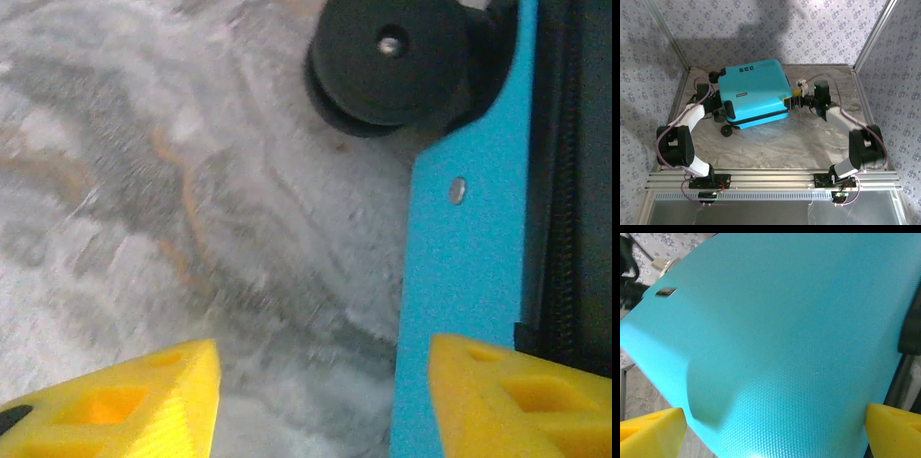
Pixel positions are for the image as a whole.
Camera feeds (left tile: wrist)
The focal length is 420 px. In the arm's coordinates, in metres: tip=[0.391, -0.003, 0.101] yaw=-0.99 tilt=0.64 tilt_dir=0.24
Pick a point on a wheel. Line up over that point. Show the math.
Wheel: pixel (390, 46)
Where the gripper would land: (272, 316)
Gap right in the image ≈ 0.037 m
Gap up in the image ≈ 0.102 m
Image right, in the arm's axes = (cos(yaw), sin(yaw)) = (cos(-0.99), sin(-0.99)) = (0.549, -0.836)
Image up, in the arm's axes = (-sin(yaw), cos(yaw)) = (0.836, 0.549)
Move = gap right · image right + gap up · image up = 0.037 · (0.549, -0.836) + 0.102 · (0.836, 0.549) = (0.106, 0.025) m
Target = tip + move = (0.391, -0.003) + (0.106, 0.025) = (0.497, 0.022) m
Length of the move = √(0.106² + 0.025²) = 0.109 m
Lined up before the move (within 0.02 m)? 0.109 ≥ 0.02, so no
